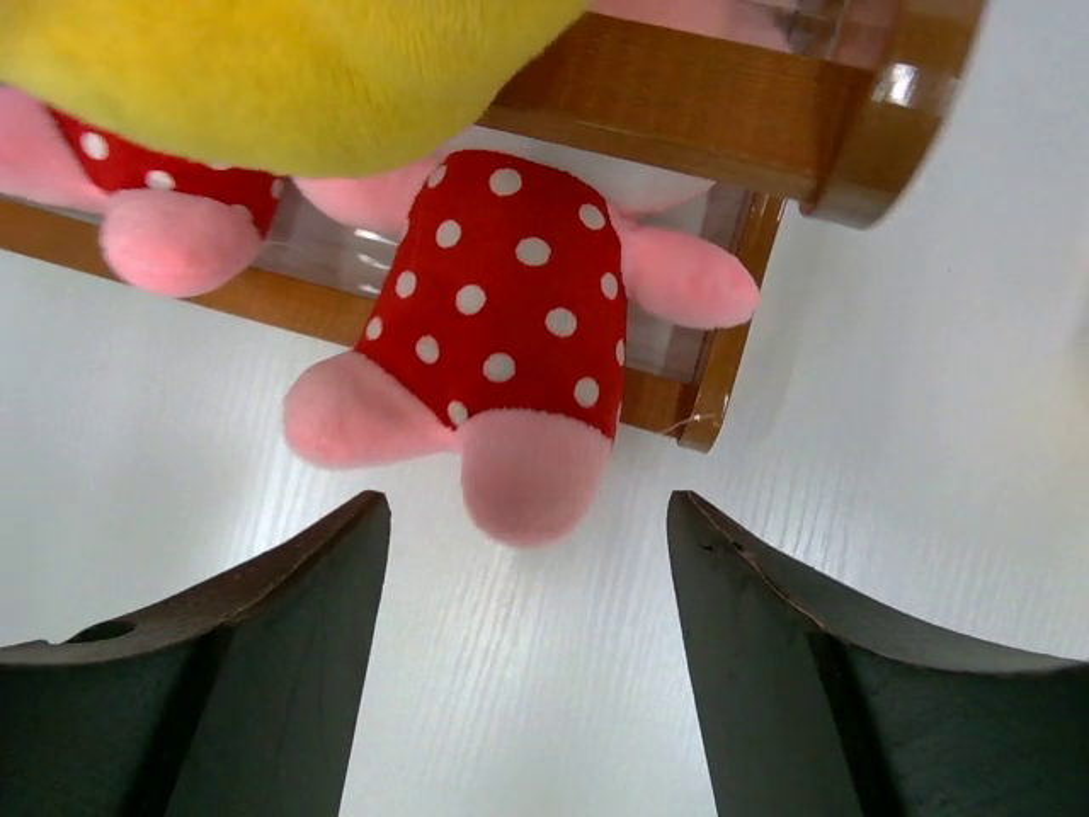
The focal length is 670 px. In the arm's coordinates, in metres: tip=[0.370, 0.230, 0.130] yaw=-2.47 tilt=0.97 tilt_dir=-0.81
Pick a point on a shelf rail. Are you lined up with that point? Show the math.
Shelf rail: at (715, 128)
Spot straight below the gripper: (536, 502)
Gap right in the picture ≈ 0.036 m
Gap up in the picture ≈ 0.062 m
Picture right, in the arm's axes = (cos(yaw), sin(yaw)) = (cos(-2.47), sin(-2.47)) = (-0.783, -0.622)
Picture up, in the arm's axes = (-sin(yaw), cos(yaw)) = (0.622, -0.783)
Move = gap right · picture right + gap up · picture up = 0.036 · (-0.783, -0.622) + 0.062 · (0.622, -0.783) = (0.010, -0.071) m
New position = tip + move = (0.370, 0.230) + (0.010, -0.071) = (0.380, 0.159) m
Distance to move = √(0.010² + (-0.071)²) = 0.072 m
Lined up (within 0.02 m)? 0.072 ≥ 0.02, so no
